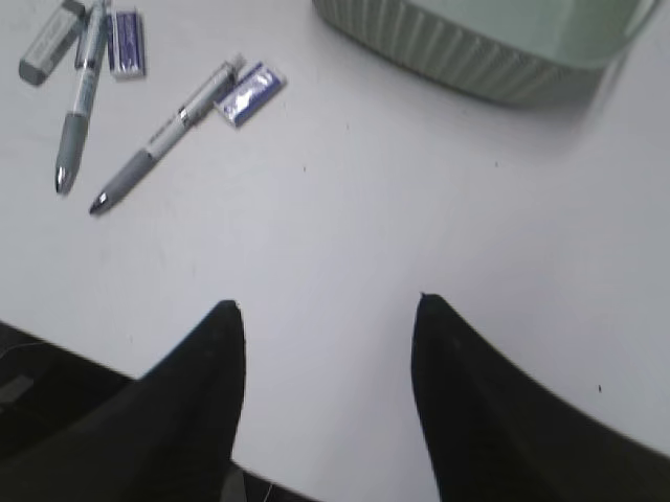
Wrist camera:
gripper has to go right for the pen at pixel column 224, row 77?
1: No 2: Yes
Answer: 1
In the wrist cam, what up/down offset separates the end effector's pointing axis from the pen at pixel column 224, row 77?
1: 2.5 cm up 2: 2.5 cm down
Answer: 1
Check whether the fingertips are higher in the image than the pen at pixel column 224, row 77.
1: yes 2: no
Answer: 2
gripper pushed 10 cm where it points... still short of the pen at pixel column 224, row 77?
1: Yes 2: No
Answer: 1
